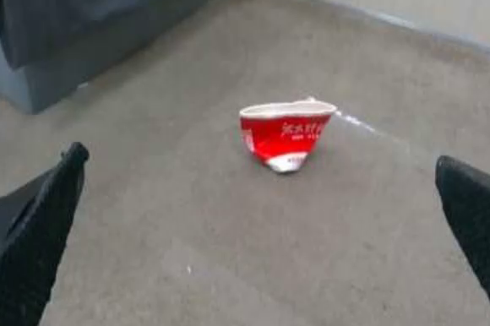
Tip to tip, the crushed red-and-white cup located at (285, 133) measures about 5.2 inches.
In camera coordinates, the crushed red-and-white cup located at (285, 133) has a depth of 26.8 inches.
